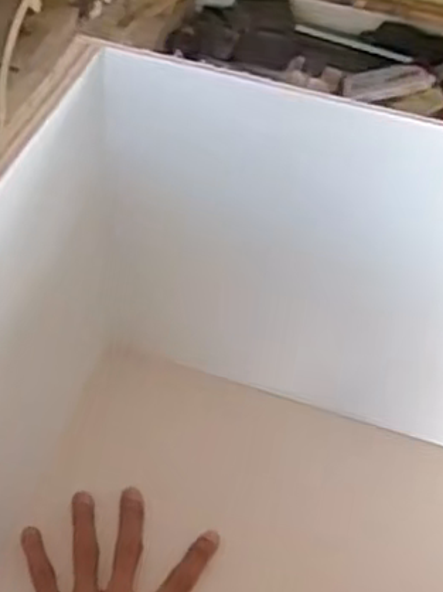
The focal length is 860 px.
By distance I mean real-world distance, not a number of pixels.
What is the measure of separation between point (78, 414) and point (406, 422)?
10.39 inches

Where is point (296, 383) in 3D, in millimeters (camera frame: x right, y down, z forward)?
(60, 71, 694)

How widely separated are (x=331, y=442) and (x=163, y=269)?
0.656 feet

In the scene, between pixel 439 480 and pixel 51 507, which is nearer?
pixel 51 507

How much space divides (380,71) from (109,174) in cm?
86.2

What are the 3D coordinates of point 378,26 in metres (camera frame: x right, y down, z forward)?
(0.243, -0.416, 1.442)

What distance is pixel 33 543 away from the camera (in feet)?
1.929

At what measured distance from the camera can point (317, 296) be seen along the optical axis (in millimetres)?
683

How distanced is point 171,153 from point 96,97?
0.094m

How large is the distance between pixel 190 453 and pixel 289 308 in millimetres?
139

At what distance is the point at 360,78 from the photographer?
4.521 feet

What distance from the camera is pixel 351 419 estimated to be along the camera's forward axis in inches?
27.55

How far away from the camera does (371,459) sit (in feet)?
2.293

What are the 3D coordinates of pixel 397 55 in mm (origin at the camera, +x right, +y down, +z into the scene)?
(266, -361, 1403)

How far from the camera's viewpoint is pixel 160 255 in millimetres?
642

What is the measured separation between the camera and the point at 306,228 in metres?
0.668

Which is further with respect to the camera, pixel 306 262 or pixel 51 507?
pixel 306 262

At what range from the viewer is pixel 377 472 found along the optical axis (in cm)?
69.7

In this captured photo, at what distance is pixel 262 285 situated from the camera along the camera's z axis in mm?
675

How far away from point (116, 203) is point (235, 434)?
211mm
